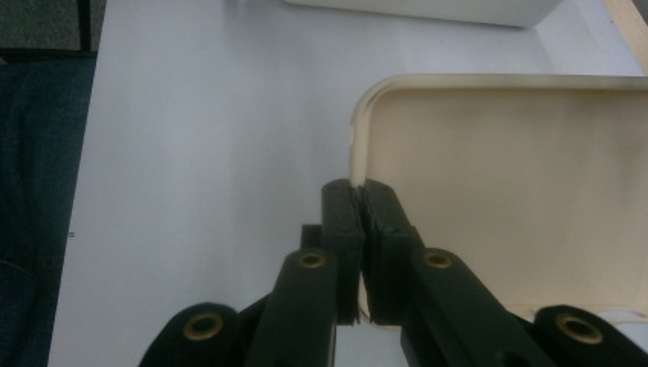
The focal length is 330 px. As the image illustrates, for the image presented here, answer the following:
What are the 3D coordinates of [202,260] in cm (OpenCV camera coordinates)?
(-6.9, 4.5, 19.0)

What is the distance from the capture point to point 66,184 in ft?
0.801

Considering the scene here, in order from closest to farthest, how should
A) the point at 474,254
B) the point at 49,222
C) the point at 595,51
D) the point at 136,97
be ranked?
1. the point at 474,254
2. the point at 136,97
3. the point at 49,222
4. the point at 595,51

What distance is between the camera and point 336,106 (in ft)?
0.816

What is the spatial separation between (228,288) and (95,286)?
6.8 cm

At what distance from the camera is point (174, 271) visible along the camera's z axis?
0.185 metres

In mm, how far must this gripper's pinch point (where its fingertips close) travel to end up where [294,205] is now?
105

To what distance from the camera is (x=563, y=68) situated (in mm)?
318

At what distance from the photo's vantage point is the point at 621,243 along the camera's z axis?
102 mm

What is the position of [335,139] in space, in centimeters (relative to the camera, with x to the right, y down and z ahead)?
(0.8, -3.1, 23.7)

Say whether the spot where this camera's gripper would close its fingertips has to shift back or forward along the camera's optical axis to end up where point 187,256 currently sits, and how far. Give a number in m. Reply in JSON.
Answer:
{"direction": "forward", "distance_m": 0.077}

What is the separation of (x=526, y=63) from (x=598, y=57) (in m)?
0.094

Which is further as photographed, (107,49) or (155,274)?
(107,49)

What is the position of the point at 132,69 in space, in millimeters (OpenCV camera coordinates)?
(-132, -78, 227)

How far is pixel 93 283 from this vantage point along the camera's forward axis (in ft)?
0.573

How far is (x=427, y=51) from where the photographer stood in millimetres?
290

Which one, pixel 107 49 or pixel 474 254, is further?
pixel 107 49

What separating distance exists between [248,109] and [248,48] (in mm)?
55

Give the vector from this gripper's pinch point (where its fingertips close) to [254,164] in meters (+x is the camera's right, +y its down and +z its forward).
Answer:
(-0.054, -0.019, 0.106)

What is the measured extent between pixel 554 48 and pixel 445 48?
12.4 cm

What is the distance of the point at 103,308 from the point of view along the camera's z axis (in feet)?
0.563

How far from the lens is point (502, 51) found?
1.016 ft

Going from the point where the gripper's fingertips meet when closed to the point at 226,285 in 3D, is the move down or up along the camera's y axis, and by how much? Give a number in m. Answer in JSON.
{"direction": "down", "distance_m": 0.051}

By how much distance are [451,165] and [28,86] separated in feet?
1.049

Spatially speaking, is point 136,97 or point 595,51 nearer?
point 136,97

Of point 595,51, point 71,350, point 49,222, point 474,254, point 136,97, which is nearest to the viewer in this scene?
point 474,254

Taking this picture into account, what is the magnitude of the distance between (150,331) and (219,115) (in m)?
0.136
